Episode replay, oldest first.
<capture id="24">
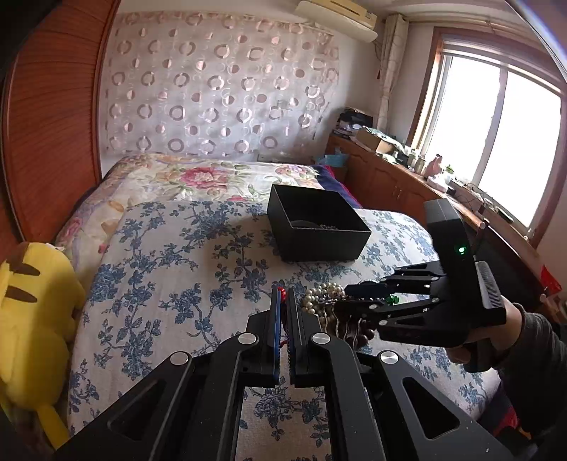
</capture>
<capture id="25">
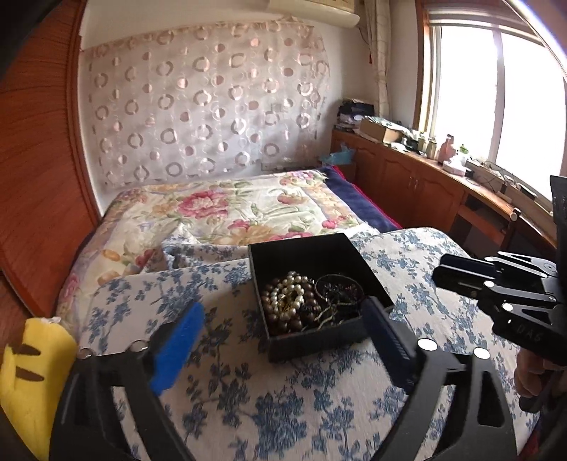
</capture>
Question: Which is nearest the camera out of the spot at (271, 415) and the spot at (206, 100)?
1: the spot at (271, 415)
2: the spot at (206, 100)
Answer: 1: the spot at (271, 415)

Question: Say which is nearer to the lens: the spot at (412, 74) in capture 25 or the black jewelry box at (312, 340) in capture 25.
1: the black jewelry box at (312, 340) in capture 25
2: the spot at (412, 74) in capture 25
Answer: 1: the black jewelry box at (312, 340) in capture 25

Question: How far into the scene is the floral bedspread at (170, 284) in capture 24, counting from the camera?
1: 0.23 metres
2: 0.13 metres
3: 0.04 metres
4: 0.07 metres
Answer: 1: 0.23 metres

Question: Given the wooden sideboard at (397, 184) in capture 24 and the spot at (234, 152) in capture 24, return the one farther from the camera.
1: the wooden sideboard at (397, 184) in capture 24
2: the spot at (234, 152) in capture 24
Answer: 2: the spot at (234, 152) in capture 24

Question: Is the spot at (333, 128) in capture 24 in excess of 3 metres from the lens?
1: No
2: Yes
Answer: 1: No

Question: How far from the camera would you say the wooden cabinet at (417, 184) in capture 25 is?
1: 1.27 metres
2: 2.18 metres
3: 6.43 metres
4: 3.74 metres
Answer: 1: 1.27 metres

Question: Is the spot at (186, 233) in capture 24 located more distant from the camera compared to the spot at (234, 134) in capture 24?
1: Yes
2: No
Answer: 2: No

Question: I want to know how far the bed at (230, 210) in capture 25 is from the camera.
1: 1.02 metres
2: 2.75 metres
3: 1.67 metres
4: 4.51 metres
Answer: 1: 1.02 metres

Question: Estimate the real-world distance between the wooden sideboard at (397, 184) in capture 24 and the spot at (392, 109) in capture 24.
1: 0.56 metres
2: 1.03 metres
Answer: 2: 1.03 metres

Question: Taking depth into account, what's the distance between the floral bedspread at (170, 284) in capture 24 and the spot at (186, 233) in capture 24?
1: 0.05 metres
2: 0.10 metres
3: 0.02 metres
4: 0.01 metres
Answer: 2: 0.10 metres

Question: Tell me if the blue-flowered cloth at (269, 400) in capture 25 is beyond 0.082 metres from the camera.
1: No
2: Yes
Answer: 2: Yes

